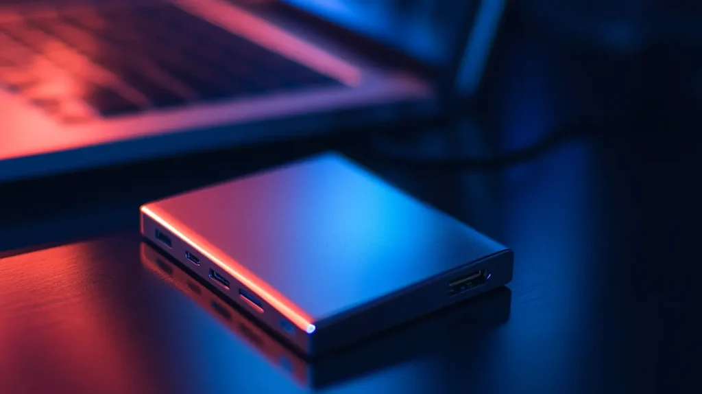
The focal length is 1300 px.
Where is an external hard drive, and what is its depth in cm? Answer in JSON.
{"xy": [326, 249], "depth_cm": 41.6}
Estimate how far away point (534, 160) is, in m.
0.549
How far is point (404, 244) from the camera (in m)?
0.421
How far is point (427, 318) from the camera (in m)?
0.415
